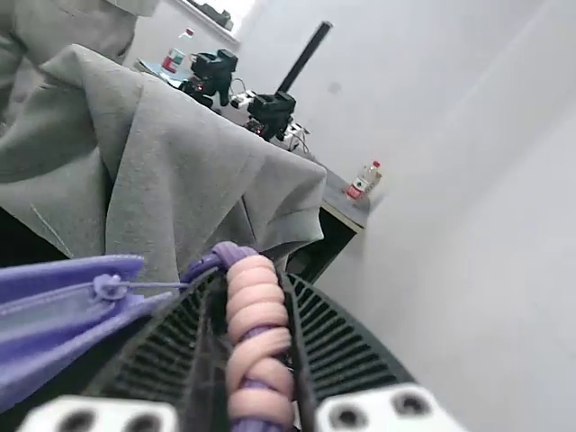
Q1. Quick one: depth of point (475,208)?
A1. 115.3 cm

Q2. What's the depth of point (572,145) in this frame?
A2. 95.2 cm

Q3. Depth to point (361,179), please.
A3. 188.6 cm

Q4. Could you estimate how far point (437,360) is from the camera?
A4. 92.2 cm

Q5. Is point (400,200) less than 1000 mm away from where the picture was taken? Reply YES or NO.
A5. NO

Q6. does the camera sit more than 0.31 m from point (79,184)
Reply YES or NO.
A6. YES

